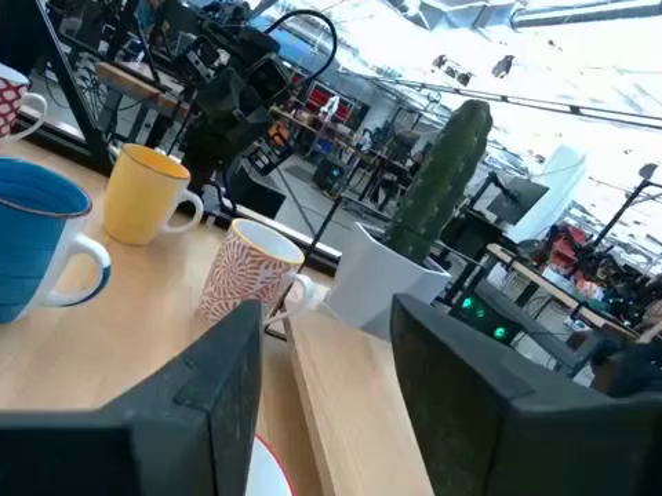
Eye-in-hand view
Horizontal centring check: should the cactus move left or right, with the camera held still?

Left.

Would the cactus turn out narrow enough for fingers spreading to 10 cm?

Yep.

